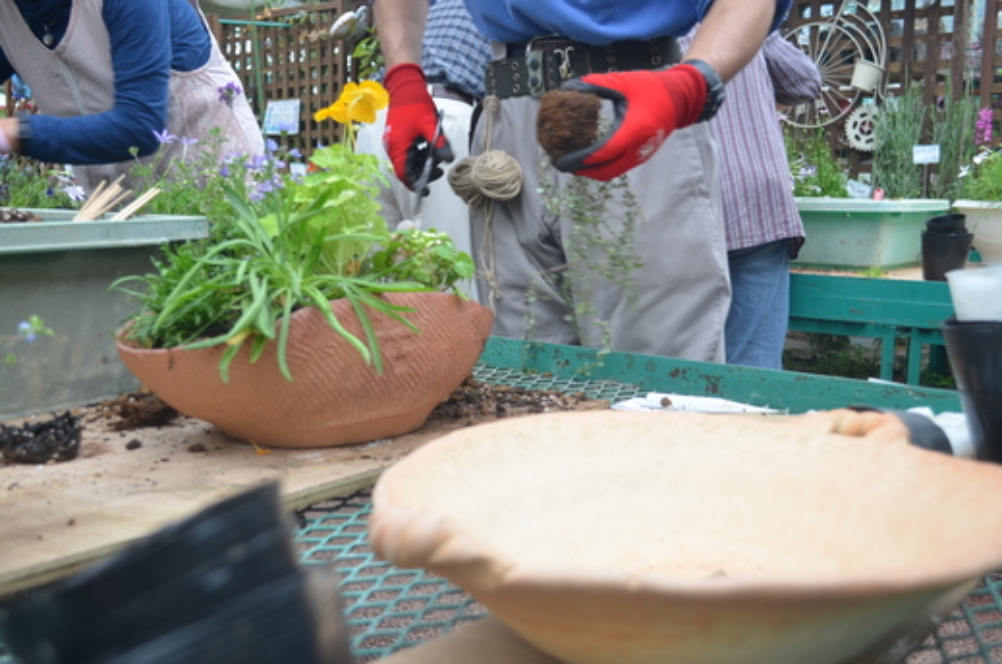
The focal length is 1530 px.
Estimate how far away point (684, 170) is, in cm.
214.5
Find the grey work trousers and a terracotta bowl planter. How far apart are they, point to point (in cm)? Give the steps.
Grey work trousers: at (572, 278), depth ≈ 204.5 cm
Terracotta bowl planter: at (325, 375), depth ≈ 156.0 cm
Difference across the image ≈ 29.8 cm
Depth difference = 204.5 - 156.0 = 48.5 cm
Distance = √(difference across the image² + depth difference²) = √(29.8² + 48.5²) = 56.9 cm
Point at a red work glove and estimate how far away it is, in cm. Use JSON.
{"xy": [636, 116], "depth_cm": 174.3}
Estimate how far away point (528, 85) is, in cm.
211.6
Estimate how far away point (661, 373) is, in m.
1.801
